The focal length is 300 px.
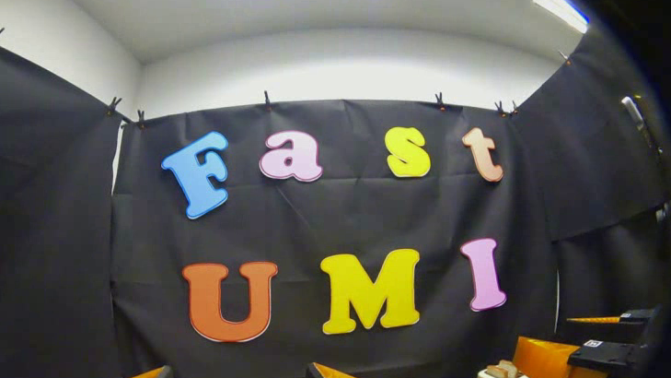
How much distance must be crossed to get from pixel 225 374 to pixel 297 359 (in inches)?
9.53

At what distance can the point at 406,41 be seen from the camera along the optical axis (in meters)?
2.13

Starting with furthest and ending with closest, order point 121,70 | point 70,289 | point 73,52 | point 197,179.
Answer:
point 121,70
point 73,52
point 197,179
point 70,289

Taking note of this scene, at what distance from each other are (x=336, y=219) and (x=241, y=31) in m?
2.09

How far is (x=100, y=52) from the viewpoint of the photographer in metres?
1.54

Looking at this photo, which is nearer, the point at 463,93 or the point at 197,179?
the point at 197,179

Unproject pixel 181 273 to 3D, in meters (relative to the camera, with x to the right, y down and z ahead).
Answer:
(-0.501, 0.311, 0.834)

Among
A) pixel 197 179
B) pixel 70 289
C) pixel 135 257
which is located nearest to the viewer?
pixel 70 289

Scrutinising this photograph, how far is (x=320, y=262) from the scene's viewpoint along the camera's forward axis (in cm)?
91.2

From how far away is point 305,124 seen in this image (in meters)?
1.13

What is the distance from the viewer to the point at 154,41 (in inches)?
75.24

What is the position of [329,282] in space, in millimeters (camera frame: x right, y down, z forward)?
(-8, 332, 892)

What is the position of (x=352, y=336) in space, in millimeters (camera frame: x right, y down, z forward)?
(80, 514, 829)

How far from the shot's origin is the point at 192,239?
898 millimetres

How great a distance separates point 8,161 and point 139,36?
212.1cm

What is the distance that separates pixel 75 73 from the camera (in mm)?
1272

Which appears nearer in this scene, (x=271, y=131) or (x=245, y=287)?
(x=245, y=287)

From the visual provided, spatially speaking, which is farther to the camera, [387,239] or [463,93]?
[463,93]

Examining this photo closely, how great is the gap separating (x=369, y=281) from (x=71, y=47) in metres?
2.43

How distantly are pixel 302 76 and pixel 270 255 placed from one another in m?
1.44

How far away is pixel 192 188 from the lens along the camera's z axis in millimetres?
969

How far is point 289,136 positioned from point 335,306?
27.48 inches

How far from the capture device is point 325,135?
1.11 metres
